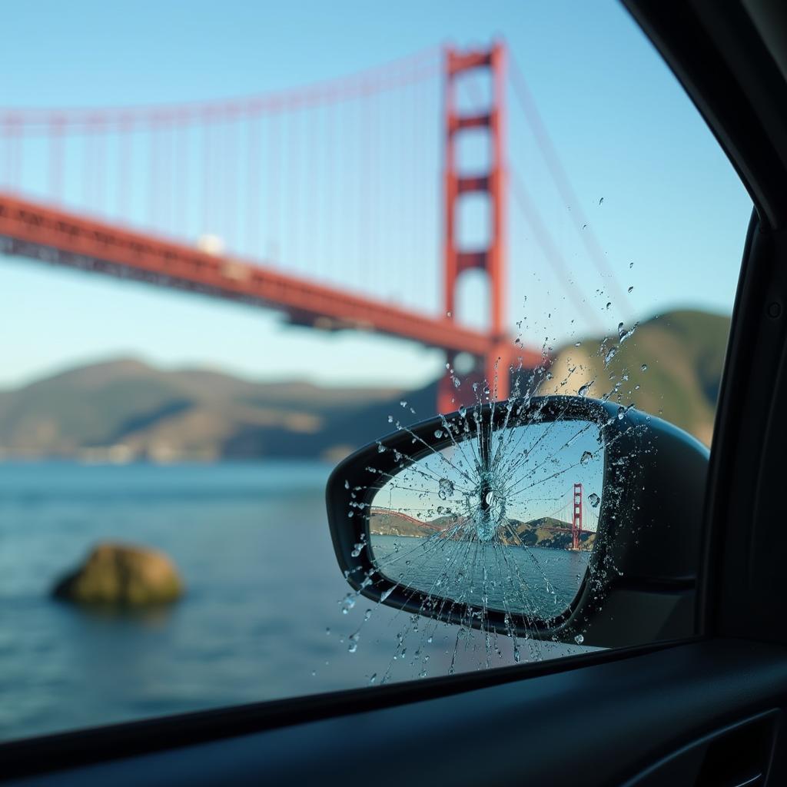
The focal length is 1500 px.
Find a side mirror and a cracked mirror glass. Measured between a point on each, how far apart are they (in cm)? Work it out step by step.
Side mirror: at (528, 522), depth ≈ 92.8 cm
Cracked mirror glass: at (495, 519), depth ≈ 97.0 cm
Gap across the image ≈ 1.8 cm
Depth gap = 97.0 − 92.8 = 4.2 cm
Straight-line distance = √(gap across the image² + depth gap²) = √(1.8² + 4.2²) = 4.6 cm
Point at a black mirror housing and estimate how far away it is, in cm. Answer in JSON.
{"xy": [625, 522], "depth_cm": 93.7}
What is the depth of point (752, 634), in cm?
98.7
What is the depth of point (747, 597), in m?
0.994
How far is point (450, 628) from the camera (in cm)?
98.5
